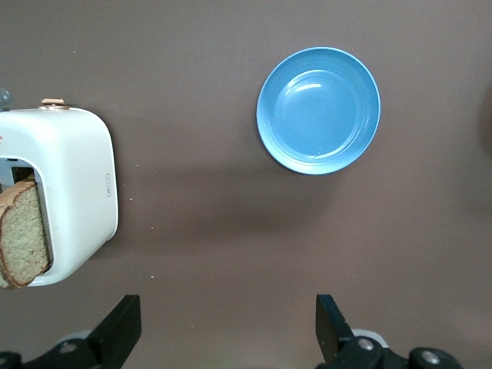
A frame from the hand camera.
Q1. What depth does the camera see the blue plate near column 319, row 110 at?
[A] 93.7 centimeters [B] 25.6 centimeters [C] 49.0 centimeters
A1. [C] 49.0 centimeters

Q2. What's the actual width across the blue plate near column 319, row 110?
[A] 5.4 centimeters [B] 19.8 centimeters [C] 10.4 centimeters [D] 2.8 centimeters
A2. [B] 19.8 centimeters

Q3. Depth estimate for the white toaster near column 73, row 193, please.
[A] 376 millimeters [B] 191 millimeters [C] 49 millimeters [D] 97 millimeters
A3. [A] 376 millimeters

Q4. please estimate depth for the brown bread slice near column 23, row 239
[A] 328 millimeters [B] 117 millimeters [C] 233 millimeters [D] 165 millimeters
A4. [A] 328 millimeters

